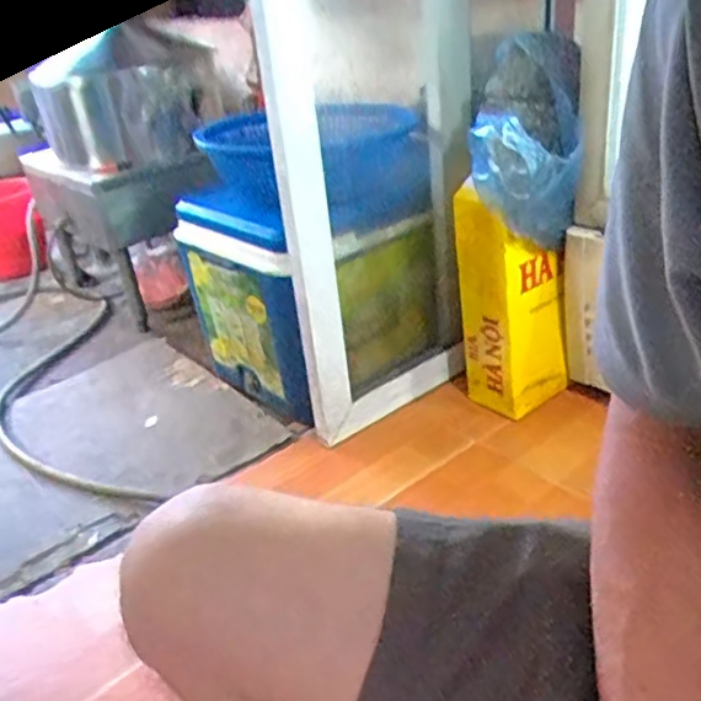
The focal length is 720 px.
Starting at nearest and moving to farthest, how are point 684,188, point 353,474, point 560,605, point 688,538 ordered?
point 684,188, point 688,538, point 560,605, point 353,474

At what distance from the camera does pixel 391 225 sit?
1263mm

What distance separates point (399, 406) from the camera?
1.31 m

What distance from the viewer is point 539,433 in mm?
1217

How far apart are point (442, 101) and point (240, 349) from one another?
22.53 inches

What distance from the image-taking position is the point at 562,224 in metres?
1.12

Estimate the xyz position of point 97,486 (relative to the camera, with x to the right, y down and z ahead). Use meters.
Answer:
(-0.431, 0.232, 1.222)

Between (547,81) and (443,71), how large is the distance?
0.555 feet

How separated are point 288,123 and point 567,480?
2.208ft

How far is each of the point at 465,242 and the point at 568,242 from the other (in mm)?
164

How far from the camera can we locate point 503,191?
1.03 metres

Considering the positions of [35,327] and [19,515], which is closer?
[19,515]

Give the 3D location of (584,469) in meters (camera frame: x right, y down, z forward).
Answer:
(0.366, 0.185, 1.119)

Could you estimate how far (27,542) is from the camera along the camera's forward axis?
1127 mm

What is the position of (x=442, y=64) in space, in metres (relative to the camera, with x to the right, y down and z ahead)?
(0.145, -0.453, 1.136)

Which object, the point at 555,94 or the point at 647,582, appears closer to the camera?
the point at 647,582

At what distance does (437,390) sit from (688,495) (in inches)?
39.42

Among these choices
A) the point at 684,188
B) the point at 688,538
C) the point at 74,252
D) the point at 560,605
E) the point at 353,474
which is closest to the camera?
the point at 684,188

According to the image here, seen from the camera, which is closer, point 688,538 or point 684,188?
point 684,188

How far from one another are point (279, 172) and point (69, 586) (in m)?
0.66

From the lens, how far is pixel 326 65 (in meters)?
1.03

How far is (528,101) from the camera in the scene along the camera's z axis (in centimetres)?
105.3

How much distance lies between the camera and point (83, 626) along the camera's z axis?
959mm
